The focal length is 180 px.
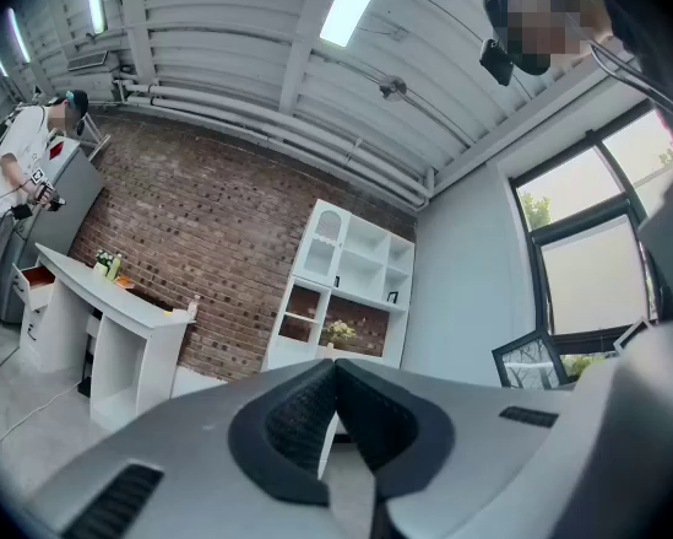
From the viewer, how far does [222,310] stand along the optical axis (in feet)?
4.112

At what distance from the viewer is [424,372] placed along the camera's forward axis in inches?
57.89

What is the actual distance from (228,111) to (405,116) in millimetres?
1731

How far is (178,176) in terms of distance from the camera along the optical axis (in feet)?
4.187

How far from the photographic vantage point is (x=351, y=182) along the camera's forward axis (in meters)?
1.978

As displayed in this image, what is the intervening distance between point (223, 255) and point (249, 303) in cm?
43.5

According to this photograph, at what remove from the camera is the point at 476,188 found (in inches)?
59.52

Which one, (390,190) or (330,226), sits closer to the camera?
(330,226)

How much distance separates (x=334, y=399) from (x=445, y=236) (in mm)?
2068

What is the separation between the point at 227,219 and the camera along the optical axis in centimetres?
139.7

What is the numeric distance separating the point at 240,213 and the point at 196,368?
51.13 inches

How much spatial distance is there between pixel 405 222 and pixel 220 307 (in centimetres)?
213.8

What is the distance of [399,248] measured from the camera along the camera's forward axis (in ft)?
5.717

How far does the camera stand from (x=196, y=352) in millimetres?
1110

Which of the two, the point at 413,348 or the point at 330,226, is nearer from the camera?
the point at 330,226

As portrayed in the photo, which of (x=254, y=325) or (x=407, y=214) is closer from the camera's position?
(x=254, y=325)

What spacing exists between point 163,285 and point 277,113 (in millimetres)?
1720

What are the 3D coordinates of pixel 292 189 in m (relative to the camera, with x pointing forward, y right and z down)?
(1.682, -0.430, -0.776)

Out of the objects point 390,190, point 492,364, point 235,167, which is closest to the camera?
point 492,364

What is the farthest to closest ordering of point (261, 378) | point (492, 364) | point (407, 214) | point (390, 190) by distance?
1. point (407, 214)
2. point (390, 190)
3. point (492, 364)
4. point (261, 378)

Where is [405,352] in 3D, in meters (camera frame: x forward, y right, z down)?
(1.748, 0.701, 0.858)

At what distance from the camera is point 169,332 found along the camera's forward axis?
2.621 feet

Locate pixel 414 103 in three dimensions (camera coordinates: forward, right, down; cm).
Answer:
(126.1, 72.3, -150.9)
